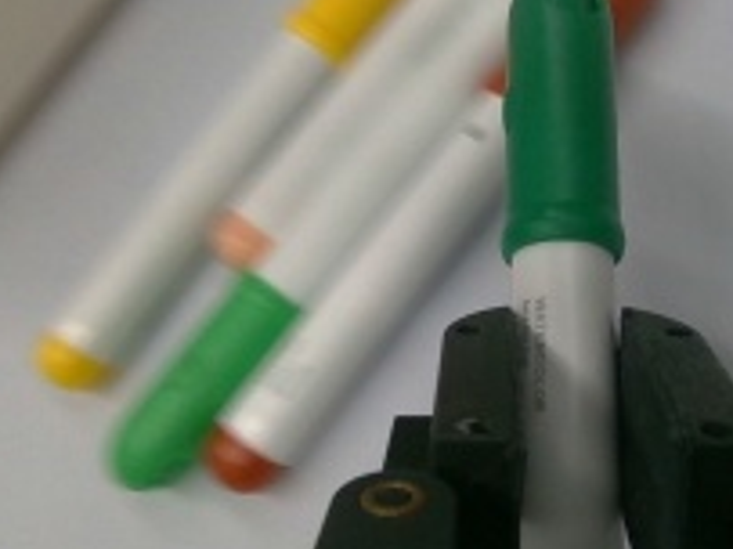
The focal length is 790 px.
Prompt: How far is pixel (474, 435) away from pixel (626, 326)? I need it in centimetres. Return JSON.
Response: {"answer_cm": 3.2}

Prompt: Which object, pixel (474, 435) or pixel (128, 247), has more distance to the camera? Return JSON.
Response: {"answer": "pixel (128, 247)"}

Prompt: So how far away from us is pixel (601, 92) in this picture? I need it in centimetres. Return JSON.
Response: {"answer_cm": 10.7}

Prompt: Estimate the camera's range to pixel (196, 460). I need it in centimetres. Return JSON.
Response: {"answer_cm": 16.2}

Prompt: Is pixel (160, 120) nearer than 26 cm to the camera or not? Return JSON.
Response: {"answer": true}

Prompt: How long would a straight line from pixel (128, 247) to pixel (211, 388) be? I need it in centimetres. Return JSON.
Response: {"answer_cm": 4.0}

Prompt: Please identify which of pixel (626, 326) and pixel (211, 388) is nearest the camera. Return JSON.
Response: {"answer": "pixel (626, 326)"}

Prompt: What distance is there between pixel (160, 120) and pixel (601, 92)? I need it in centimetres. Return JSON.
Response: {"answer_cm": 12.9}

